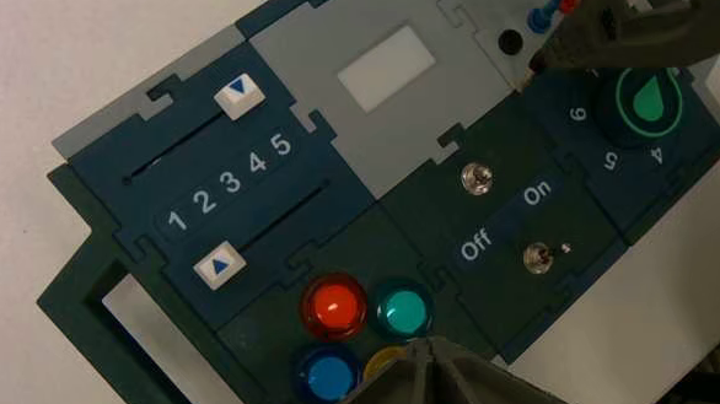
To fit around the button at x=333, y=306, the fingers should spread three centimetres.
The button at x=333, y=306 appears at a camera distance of twenty-four centimetres.
